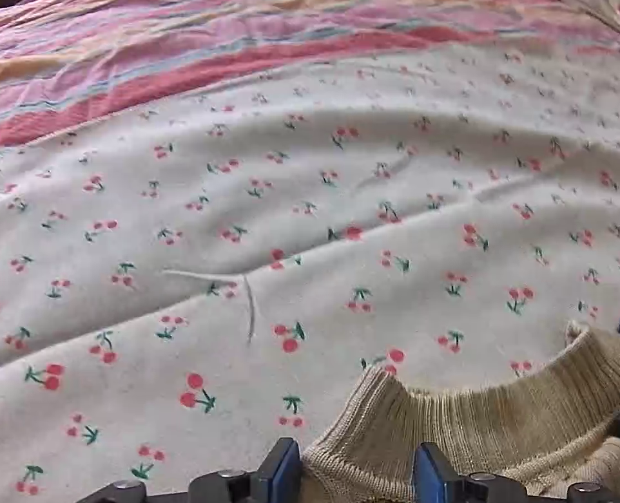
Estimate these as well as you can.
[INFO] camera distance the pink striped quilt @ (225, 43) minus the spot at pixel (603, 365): 10.3in.
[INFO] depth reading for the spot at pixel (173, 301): 8.4in.
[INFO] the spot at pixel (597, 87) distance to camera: 18.1in.
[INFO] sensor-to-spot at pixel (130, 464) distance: 6.2in.
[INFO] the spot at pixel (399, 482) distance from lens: 5.4in.
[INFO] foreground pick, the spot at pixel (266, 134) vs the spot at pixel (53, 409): The spot at pixel (53, 409).
